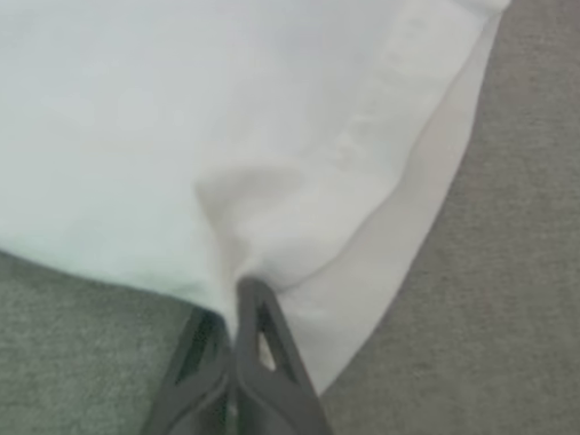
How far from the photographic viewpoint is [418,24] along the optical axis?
0.462 ft

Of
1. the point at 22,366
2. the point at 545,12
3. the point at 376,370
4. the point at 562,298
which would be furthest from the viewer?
the point at 545,12

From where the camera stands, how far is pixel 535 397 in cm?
13.2

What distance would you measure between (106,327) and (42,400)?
0.016 metres

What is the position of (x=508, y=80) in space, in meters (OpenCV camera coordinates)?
(0.060, -0.038, 0.165)

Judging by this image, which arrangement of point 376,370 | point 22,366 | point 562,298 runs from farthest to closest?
point 562,298
point 376,370
point 22,366

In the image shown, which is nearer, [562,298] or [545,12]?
[562,298]

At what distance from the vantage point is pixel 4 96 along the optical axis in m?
0.101

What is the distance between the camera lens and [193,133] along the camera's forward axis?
0.107 meters

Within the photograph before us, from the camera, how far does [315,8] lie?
129mm

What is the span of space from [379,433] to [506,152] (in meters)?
0.082

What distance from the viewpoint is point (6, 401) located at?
0.088m

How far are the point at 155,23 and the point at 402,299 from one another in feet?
0.262

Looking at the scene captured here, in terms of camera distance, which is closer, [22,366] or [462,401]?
[22,366]

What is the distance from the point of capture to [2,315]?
0.301 ft

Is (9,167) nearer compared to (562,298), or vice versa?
(9,167)

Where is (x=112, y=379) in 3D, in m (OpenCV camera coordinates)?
(-0.032, 0.029, 0.096)

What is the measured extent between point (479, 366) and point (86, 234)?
91 millimetres

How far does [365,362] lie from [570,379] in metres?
0.054

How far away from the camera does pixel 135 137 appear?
10.4cm

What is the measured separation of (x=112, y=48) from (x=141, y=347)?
0.060 metres

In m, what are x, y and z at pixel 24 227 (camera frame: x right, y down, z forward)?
(-0.045, 0.002, 0.090)

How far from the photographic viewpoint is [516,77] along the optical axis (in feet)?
0.546
